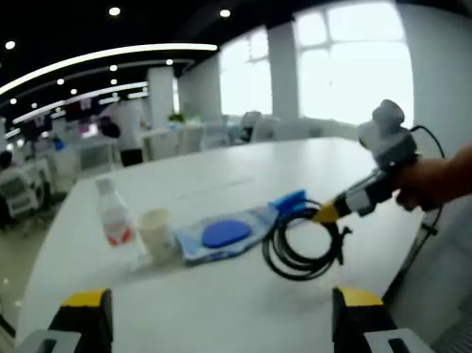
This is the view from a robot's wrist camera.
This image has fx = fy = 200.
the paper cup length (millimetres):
98
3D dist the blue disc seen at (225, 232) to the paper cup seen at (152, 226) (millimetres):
155
